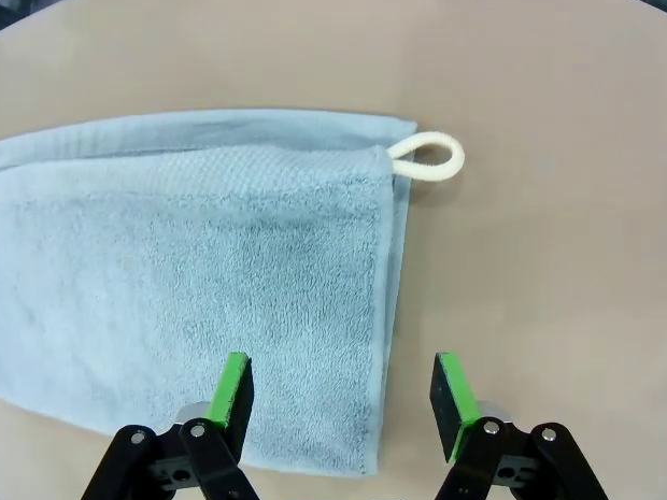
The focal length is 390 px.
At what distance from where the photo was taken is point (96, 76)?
0.16 m

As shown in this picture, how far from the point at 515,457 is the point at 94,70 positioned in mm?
243

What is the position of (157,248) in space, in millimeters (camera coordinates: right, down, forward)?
(-85, -1, 177)

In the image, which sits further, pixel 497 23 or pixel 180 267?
pixel 180 267

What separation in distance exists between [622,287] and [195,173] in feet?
0.70

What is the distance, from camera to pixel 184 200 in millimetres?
169

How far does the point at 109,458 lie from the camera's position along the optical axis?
0.07m

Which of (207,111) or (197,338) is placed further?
(197,338)

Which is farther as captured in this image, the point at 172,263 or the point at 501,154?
the point at 172,263

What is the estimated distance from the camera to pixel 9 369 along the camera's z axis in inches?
8.39

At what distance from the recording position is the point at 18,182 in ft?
0.59

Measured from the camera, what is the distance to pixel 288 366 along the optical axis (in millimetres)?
182

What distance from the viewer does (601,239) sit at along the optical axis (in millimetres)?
154

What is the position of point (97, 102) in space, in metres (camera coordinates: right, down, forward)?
(-0.122, -0.077, 0.167)

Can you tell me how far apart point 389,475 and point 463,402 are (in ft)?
0.40

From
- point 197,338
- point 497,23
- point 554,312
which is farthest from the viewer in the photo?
point 197,338

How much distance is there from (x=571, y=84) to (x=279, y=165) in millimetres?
137

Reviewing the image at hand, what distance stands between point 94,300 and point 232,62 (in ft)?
0.48

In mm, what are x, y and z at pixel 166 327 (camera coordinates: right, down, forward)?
(-86, 39, 185)

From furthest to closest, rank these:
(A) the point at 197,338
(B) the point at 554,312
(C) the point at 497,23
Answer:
(A) the point at 197,338, (B) the point at 554,312, (C) the point at 497,23

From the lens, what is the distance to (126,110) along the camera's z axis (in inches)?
6.54

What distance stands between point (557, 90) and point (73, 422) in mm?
349

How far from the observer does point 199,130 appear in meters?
0.16
